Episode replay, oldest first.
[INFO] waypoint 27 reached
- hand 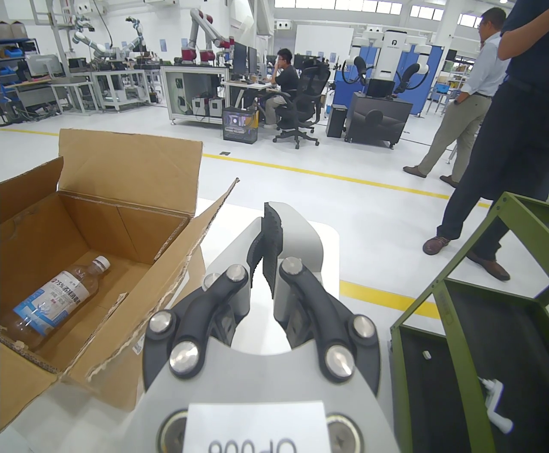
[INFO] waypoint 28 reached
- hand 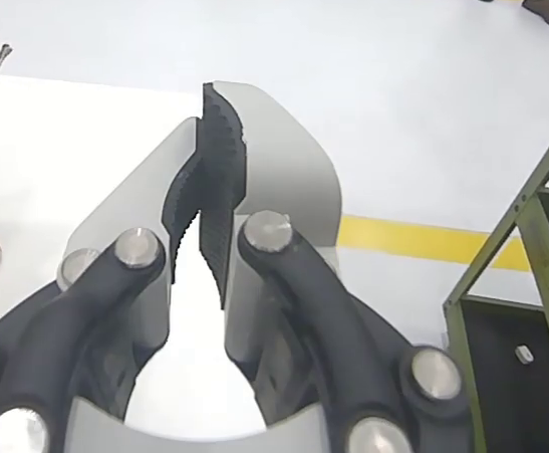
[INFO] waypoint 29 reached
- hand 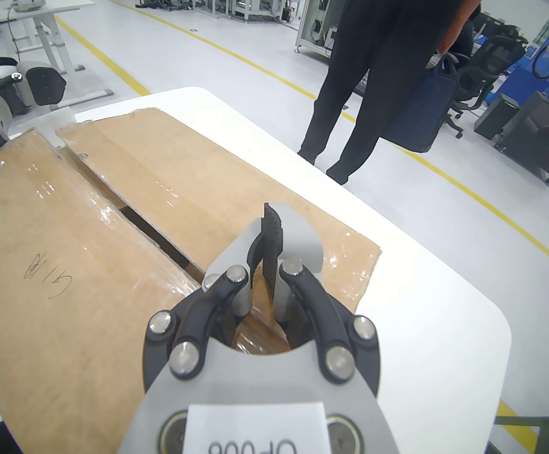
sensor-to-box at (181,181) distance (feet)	0.6
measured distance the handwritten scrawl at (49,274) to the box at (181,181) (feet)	0.4
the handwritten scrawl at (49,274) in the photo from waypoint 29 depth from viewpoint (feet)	0.4
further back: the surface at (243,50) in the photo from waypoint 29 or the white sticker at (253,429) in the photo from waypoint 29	surface at (243,50) in the photo from waypoint 29
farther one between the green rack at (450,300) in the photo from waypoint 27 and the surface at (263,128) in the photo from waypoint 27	surface at (263,128) in the photo from waypoint 27
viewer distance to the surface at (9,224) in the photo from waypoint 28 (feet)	1.5
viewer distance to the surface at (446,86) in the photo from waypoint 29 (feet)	2.5
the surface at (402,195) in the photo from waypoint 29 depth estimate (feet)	4.6
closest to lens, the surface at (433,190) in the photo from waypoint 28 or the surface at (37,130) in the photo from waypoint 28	surface at (37,130) in the photo from waypoint 28
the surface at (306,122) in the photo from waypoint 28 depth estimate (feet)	4.9
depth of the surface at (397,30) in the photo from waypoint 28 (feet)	6.1
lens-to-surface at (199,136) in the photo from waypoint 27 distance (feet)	9.7
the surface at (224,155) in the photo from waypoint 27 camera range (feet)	8.1
